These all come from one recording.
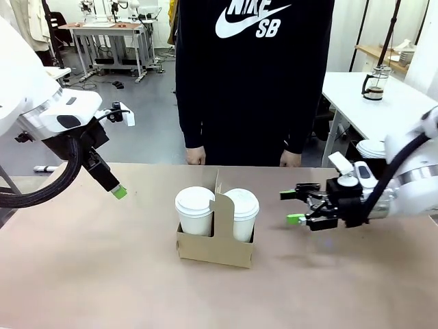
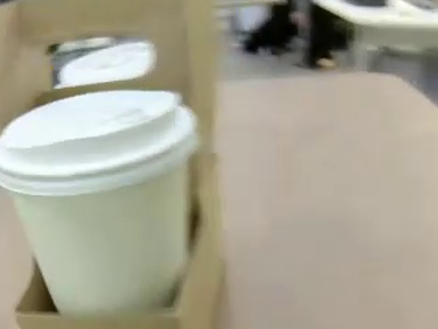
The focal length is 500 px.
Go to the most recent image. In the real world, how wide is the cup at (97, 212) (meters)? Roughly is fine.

0.07 meters.

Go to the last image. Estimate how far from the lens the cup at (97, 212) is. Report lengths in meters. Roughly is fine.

0.19 meters.

